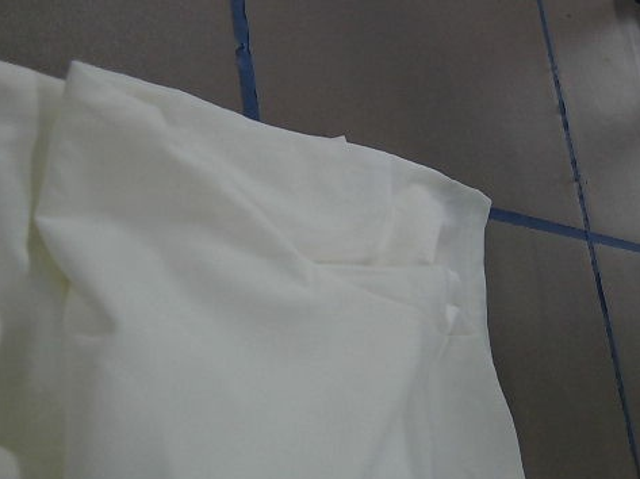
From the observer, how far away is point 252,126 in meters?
0.293

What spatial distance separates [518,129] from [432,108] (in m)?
0.129

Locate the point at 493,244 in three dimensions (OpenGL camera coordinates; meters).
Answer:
(0.127, -0.003, -0.456)

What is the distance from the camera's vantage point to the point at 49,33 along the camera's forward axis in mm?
256

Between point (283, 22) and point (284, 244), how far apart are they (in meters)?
0.150

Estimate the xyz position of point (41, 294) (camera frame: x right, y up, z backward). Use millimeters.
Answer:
(-92, -18, -212)

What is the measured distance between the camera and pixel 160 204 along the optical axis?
9.51 inches

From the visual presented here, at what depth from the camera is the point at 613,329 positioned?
572mm

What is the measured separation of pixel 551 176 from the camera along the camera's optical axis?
0.561m

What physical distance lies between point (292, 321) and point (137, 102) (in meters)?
0.108

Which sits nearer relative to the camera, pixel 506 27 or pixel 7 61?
pixel 7 61

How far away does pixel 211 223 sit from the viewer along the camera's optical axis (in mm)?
253

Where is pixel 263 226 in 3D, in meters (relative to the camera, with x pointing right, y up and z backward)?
(-0.024, 0.005, -0.266)

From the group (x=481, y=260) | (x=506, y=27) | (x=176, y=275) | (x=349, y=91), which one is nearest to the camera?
(x=176, y=275)

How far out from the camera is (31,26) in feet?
0.826

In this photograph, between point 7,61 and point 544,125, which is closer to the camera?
point 7,61

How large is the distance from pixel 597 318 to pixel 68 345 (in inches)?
18.81

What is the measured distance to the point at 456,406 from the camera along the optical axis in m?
0.366

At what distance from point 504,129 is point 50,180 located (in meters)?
0.391

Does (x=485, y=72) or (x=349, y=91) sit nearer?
(x=349, y=91)

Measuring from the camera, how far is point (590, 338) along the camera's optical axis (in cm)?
53.1

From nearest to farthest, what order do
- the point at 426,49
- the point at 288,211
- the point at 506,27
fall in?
the point at 288,211 < the point at 426,49 < the point at 506,27

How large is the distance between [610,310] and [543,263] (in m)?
0.127
